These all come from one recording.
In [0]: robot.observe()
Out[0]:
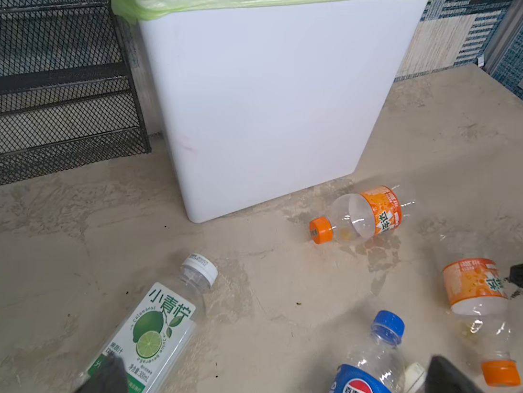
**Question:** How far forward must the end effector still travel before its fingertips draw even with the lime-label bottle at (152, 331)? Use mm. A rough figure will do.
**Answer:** ~159 mm

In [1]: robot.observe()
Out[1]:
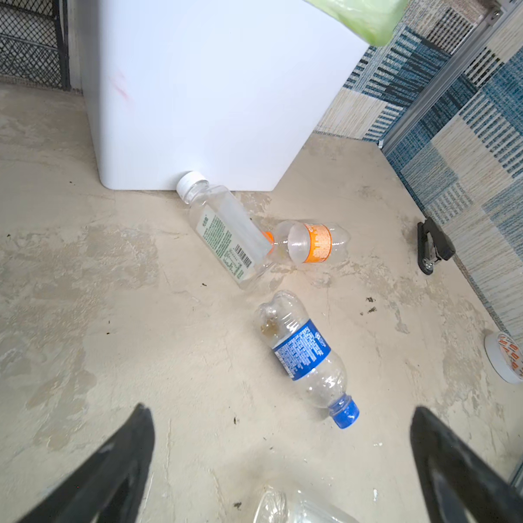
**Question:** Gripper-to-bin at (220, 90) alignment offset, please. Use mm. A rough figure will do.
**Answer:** 61 mm to the left, 93 mm up

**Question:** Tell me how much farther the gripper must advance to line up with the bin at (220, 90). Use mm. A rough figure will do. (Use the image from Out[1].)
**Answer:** ~289 mm

